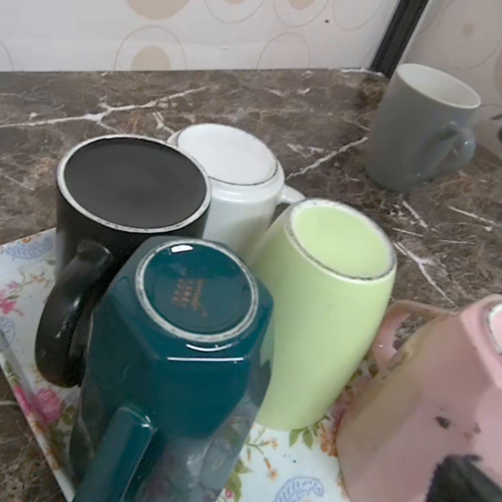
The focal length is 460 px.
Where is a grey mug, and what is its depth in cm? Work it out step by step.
Location: (421, 131)
Edge pixels: (373, 118), (475, 145)
Apparent size = sqrt((475 - 373)^2 + (145 - 118)^2) = 106 px
Real size: about 9.6 cm
Depth = focal length * real size / apparent size = 460 * 9.6 / 106 = 41.7 cm
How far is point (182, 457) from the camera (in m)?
0.172
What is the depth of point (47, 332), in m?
0.195
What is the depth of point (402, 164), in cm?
46.1
